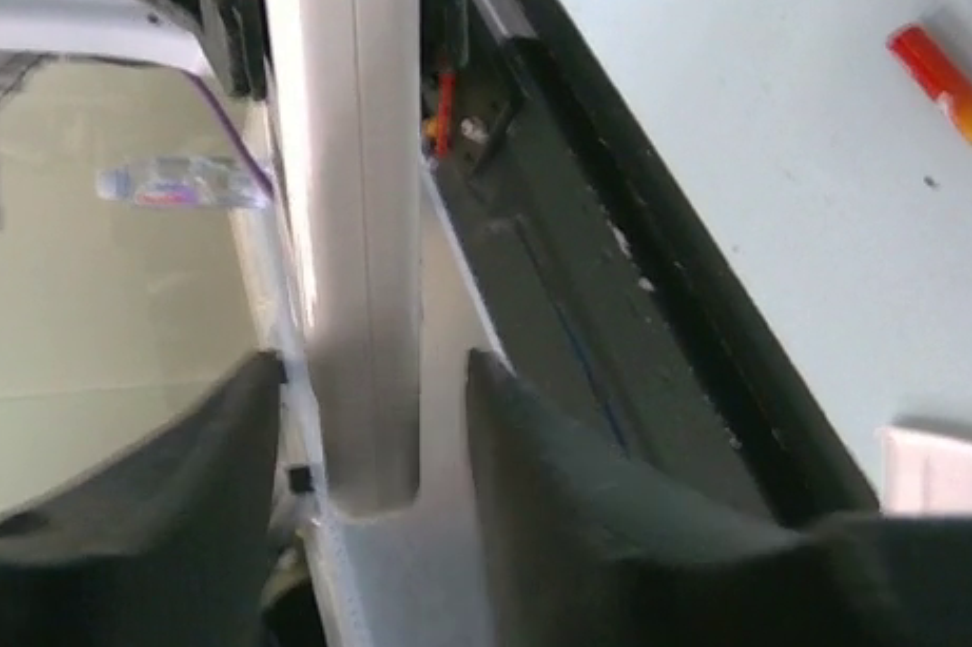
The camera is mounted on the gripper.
Query: What left-right shift would put the TCP in line with the small white plastic cover at pixel <941, 475>?
[a] right 174 millimetres [b] left 174 millimetres
Result: a
